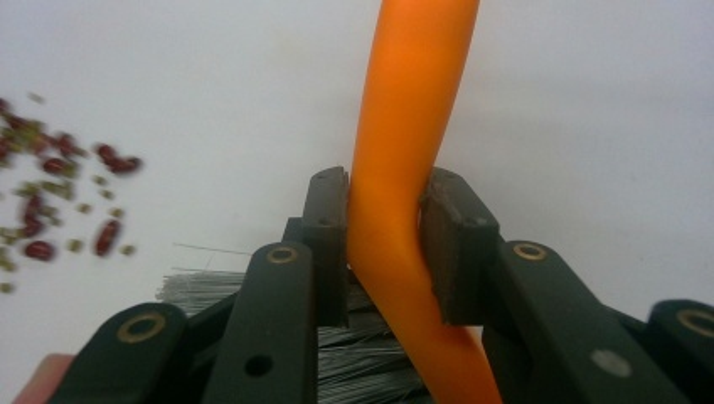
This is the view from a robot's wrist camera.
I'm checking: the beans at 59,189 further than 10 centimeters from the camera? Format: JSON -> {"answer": true}
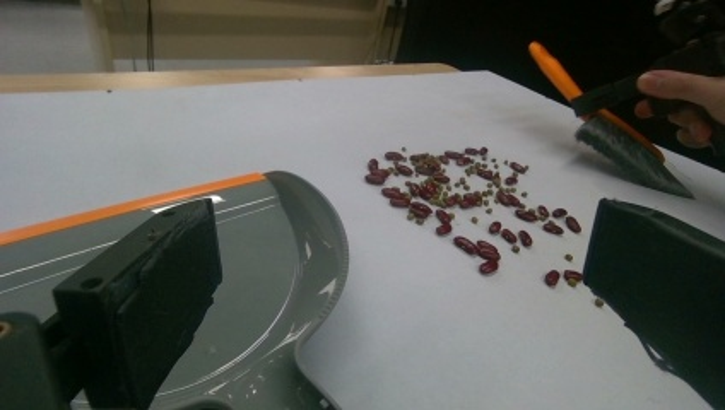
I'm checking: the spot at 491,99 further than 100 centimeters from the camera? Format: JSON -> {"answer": false}
